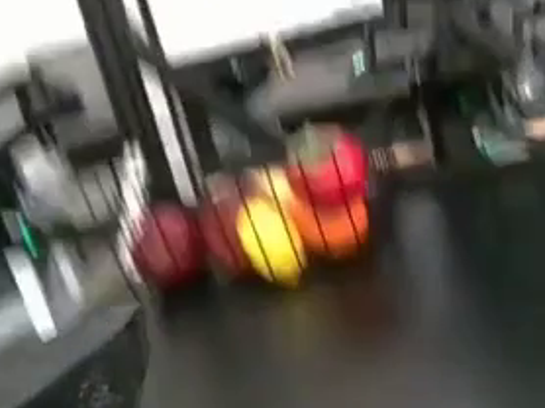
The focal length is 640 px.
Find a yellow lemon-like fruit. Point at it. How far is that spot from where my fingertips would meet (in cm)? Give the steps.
Where the fingertips would meet: pixel (382, 330), depth ≈ 10.9 cm
Yellow lemon-like fruit: pixel (271, 246), depth ≈ 55.8 cm
Ahead = object depth - fingertip depth = 55.8 - 10.9 = 44.9 cm
Right of the fingertips ≈ -5.3 cm
Down from the fingertips ≈ 0.3 cm
Distance = sqrt(ahead^2 + right^2 + down^2) = sqrt(44.9^2 + (-5.3)^2 + 0.3^2) = 45.2 cm
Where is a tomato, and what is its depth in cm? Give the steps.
Location: (328, 167)
Edge pixels: (289, 164), (367, 164)
Size in the image = 367 - 289 = 78 px
True size ≈ 6.7 cm
Depth = focal length * true size / size in the image = 640 * 6.7 / 78 = 55.0 cm
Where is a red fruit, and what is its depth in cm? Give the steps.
Location: (167, 255)
Edge pixels: (156, 206), (174, 284)
Size in the image = sqrt((174 - 156)^2 + (284 - 206)^2) = 80 px
True size ≈ 7.7 cm
Depth = focal length * true size / size in the image = 640 * 7.7 / 80 = 61.6 cm
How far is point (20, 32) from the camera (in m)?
3.03
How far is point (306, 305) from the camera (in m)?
0.53
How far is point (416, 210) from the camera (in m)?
0.66
